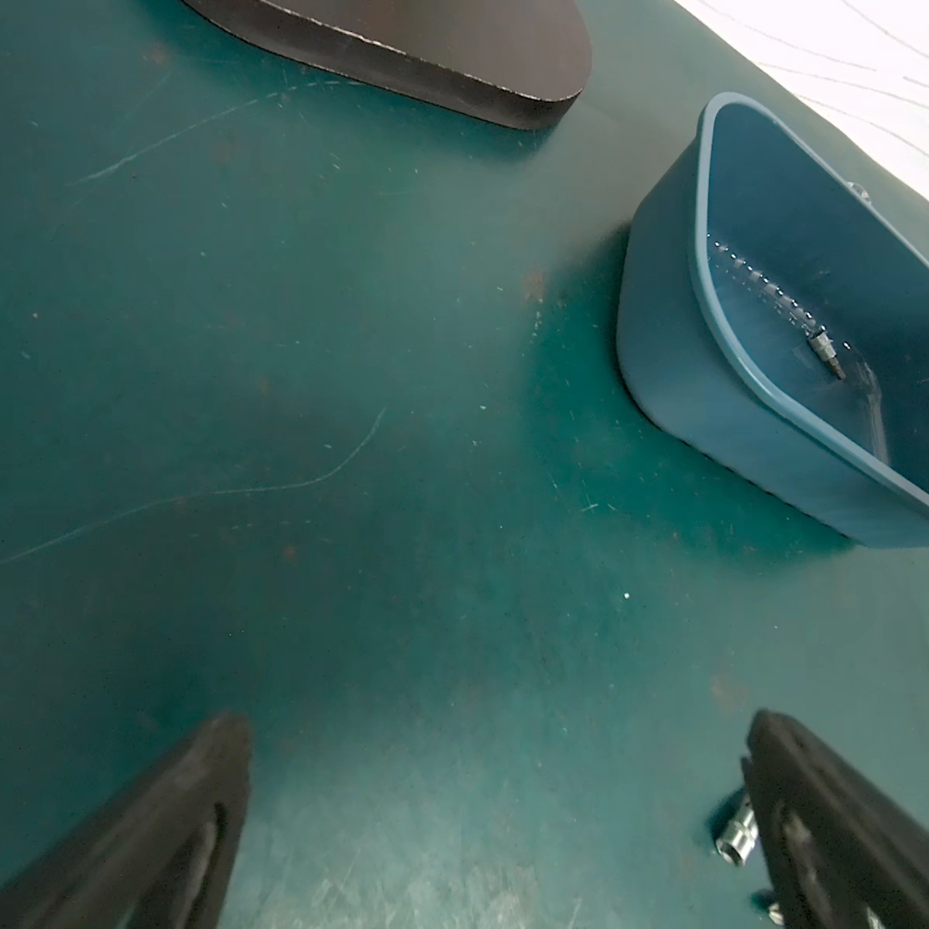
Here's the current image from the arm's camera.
Quick one: lateral offset from the jaws to the shallow blue plastic storage box @ (764,253)? I need it in meters. Roughly is fine.
Answer:
right by 0.15
Looking at this photo, what's the depth of the shallow blue plastic storage box @ (764,253)? I need it in meters. Roughly is fine. Just the number.
Answer:
0.31
I'd like to know the vertical offset, gripper frame, from my fingers' line to the shallow blue plastic storage box @ (764,253). I need it in meters. Roughly is fine.
Answer:
up by 0.05
